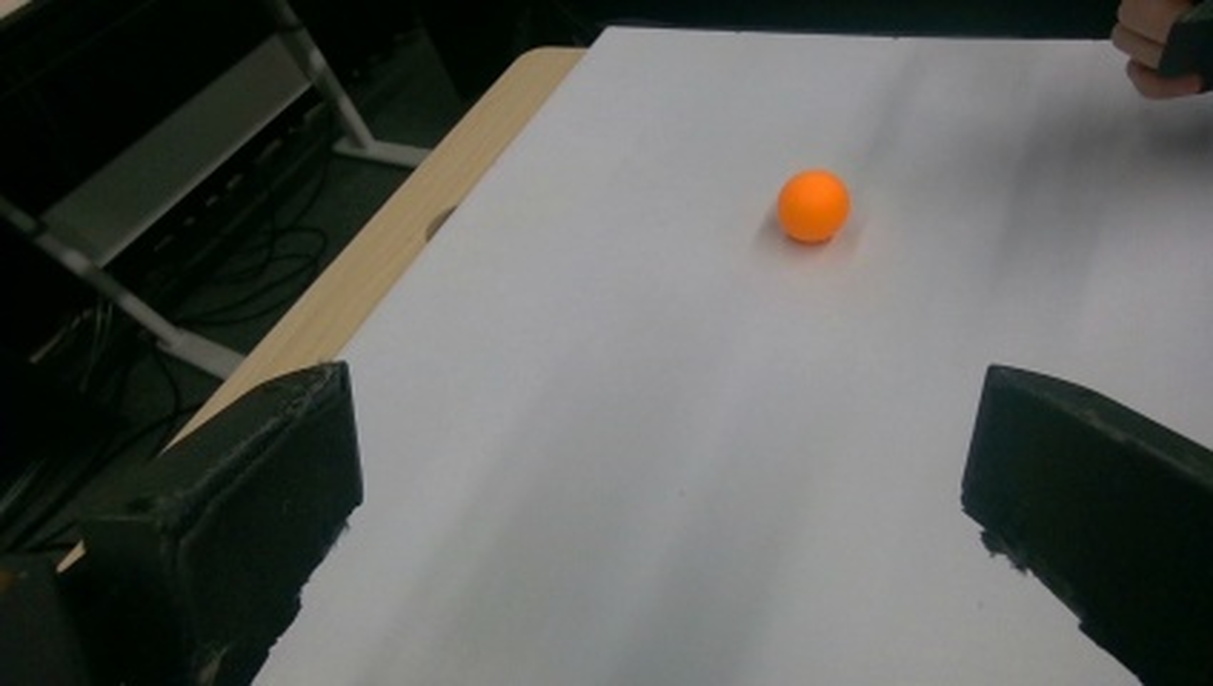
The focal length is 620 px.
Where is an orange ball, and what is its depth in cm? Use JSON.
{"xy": [813, 198], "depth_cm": 34.1}
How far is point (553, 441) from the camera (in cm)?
33.0
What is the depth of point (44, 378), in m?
1.08
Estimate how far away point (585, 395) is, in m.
0.34
